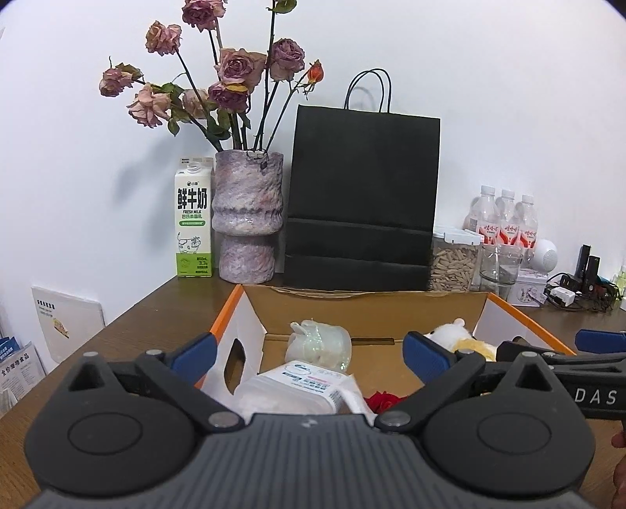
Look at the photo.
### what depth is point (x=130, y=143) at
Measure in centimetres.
Point (x=130, y=143) sits about 57.7 centimetres away.

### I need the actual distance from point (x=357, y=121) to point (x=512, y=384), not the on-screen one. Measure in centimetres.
The distance is about 46.9 centimetres.

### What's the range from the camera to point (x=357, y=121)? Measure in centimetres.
Somewhere near 44.6 centimetres.

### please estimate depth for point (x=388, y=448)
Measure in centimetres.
Point (x=388, y=448) sits about 4.9 centimetres away.

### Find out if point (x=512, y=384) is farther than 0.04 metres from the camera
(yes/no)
yes

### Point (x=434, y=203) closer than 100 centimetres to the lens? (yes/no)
yes

